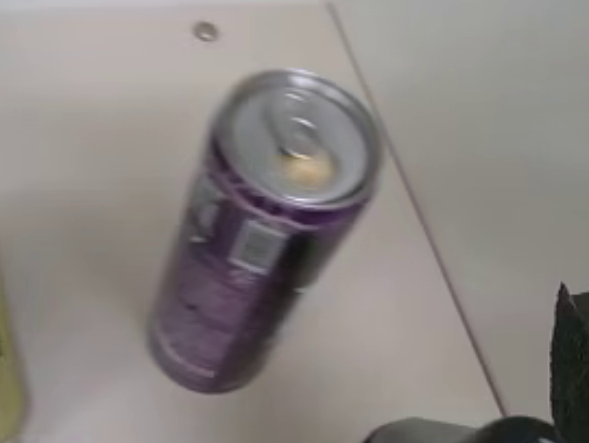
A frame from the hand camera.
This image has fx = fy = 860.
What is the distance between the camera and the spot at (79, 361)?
37.4 centimetres
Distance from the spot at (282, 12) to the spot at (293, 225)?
29.2 centimetres
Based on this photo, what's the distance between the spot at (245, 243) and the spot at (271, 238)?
1.0 centimetres
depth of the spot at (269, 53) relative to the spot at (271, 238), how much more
23.3 centimetres
